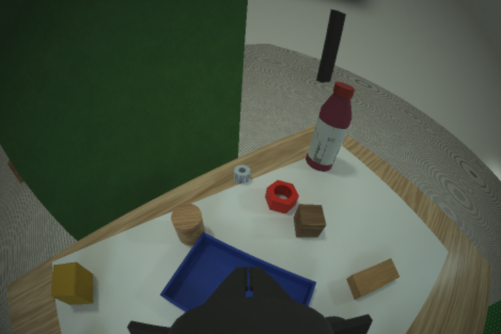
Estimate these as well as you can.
Would you say the block at pixel (x=372, y=279) is left or right of the gripper? Tell me briefly.
=> The answer is right.
How far is the cylinder at pixel (x=188, y=223) laterally from where the fingertips are (inches)? Tell me briefly.
=> Probably 2.4 inches to the left.
Tell me the sideways distance I'd have to cover to line up with the nut at pixel (x=284, y=191). Answer in inches. Tell me briefly.
=> 2.1 inches to the right or so.
Does the TCP fall short of the bottle at pixel (x=330, y=128) after 3 inches along its heading? Write 1 for yes and 0 for no.
=> 1
Figure out whether the cube at pixel (x=309, y=221) lies left or right of the hand. Tell me briefly.
=> Easy: right.
With depth held fixed, what translation aligns the gripper with the bottle at pixel (x=330, y=128) (inches)? Tell me briefly.
=> Approximately 4.8 inches to the right and 4.7 inches up.
How far left or right of the fingertips is point (x=286, y=281) (inches)? Tell me briefly.
=> Just about 1.7 inches to the right.
